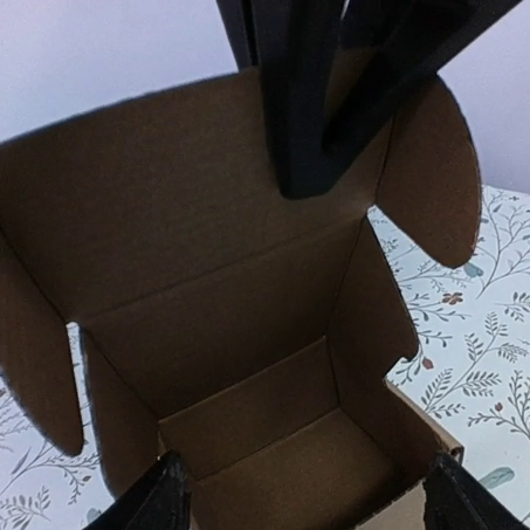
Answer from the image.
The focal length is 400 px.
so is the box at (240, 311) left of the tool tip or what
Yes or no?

Yes.

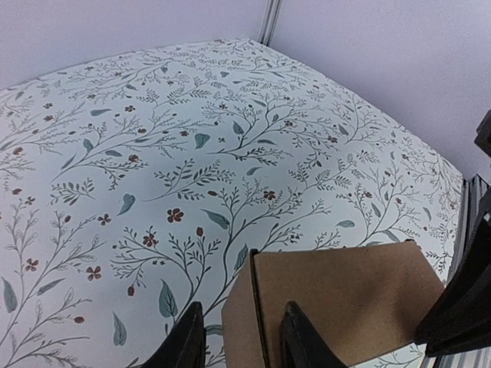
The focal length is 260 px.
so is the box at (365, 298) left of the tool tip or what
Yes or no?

No.

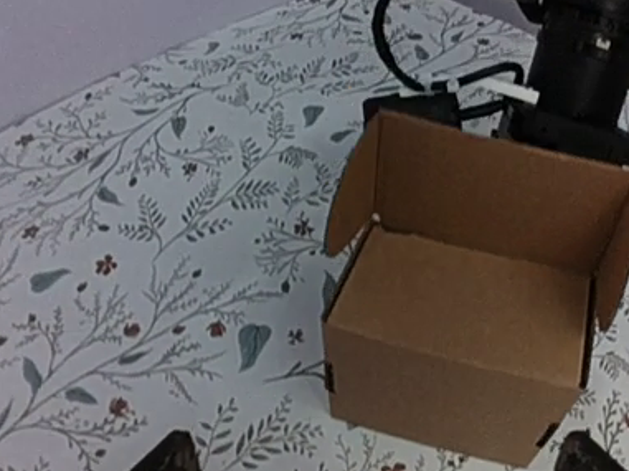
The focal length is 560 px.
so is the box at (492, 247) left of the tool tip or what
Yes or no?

No.

